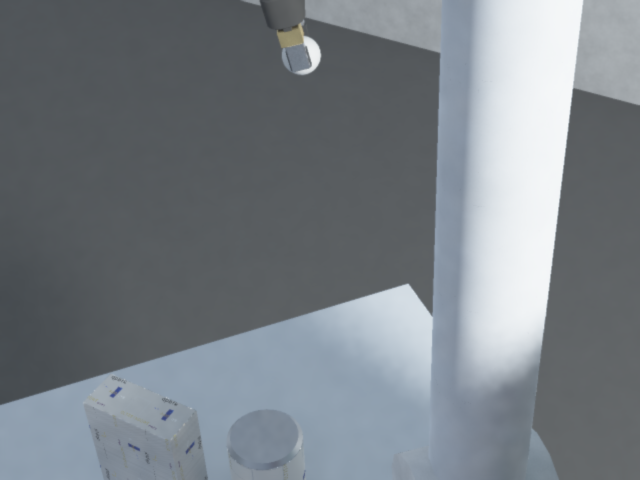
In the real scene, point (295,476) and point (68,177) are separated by 2.19 m, point to point.
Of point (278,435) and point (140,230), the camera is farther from point (140,230).
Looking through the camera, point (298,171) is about 2.95 m away.
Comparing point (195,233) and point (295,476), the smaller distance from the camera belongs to point (295,476).
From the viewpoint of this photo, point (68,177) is 2.97 m away.
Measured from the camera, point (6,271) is 2.63 m away.
